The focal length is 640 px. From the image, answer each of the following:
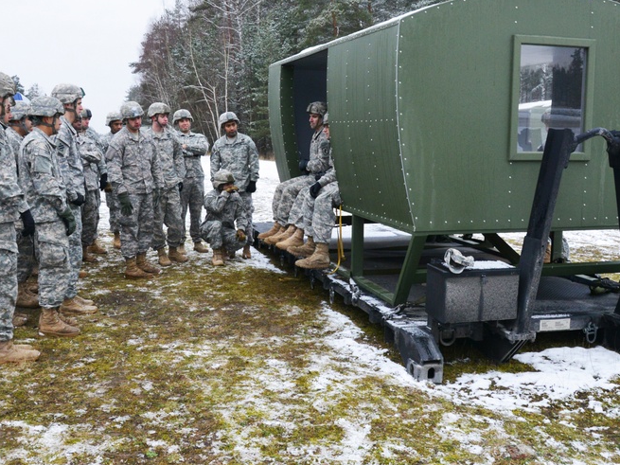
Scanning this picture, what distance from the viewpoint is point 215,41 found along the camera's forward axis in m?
31.1

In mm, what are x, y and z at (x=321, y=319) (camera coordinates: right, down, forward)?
(104, 802, 5980)

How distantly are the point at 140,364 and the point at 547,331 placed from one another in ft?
9.77

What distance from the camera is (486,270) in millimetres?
4315

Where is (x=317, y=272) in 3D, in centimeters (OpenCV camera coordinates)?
(8, 41, 667)

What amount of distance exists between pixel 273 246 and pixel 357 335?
3168mm

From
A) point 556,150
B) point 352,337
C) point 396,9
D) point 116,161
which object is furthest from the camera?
point 396,9

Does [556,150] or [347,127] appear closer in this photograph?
[556,150]

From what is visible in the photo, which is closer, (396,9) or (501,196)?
(501,196)

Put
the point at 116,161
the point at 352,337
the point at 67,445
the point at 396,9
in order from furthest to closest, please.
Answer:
the point at 396,9
the point at 116,161
the point at 352,337
the point at 67,445

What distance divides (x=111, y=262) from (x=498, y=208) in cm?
553

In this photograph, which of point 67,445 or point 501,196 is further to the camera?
point 501,196

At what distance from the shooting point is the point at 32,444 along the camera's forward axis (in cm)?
348

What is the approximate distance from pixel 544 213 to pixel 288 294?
3309 millimetres

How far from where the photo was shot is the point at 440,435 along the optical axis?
3629 millimetres

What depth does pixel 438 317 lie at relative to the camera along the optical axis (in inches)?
172

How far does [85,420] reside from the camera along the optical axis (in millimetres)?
3782

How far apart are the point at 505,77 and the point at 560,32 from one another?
0.54 meters

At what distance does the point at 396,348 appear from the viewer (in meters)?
5.01

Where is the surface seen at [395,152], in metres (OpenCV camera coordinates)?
(0.62, -0.59, 4.65)

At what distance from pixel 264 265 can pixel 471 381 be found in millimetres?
4521

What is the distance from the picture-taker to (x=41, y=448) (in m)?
3.44

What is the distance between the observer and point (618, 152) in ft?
14.5
